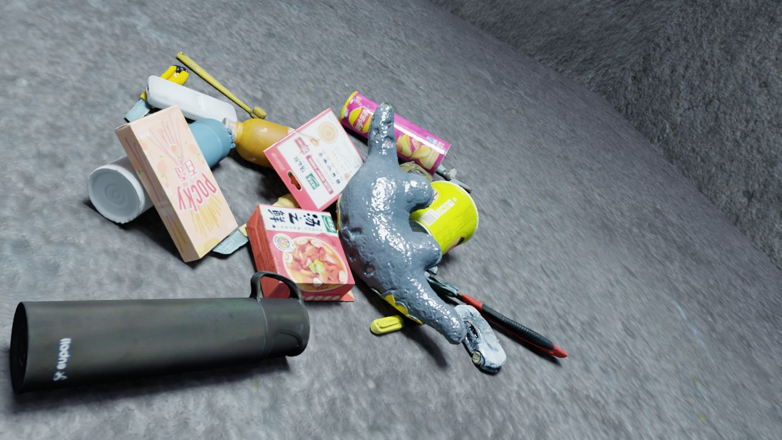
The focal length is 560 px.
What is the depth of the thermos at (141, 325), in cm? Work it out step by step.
Edges: (9, 352), (308, 312)
True span parallel to the image plane ≈ 26.7 cm
Span in the image = √((308 − 9)² + (352 − 312)²) = 302 px
Distance from the camera = focal length × true span ÷ span in the image = 560 × 26.7 ÷ 302 = 49.5 cm
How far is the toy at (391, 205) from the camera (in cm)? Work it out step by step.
Edges: (387, 103), (442, 335)
True span parallel to the image plane ≈ 32.0 cm
Span in the image = √((442 − 387)² + (335 − 103)²) = 238 px
Distance from the camera = focal length × true span ÷ span in the image = 560 × 32.0 ÷ 238 = 75.3 cm
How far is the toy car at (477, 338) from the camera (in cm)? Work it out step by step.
Edges: (460, 304), (496, 372)
True span parallel to the image plane ≈ 10.5 cm
Span in the image = √((496 − 460)² + (372 − 304)²) = 77 px
Distance from the camera = focal length × true span ÷ span in the image = 560 × 10.5 ÷ 77 = 76.4 cm
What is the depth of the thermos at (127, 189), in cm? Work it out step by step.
Edges: (92, 204), (232, 136)
True span parallel to the image plane ≈ 18.8 cm
Span in the image = √((232 − 92)² + (204 − 136)²) = 156 px
Distance from the camera = focal length × true span ÷ span in the image = 560 × 18.8 ÷ 156 = 67.5 cm
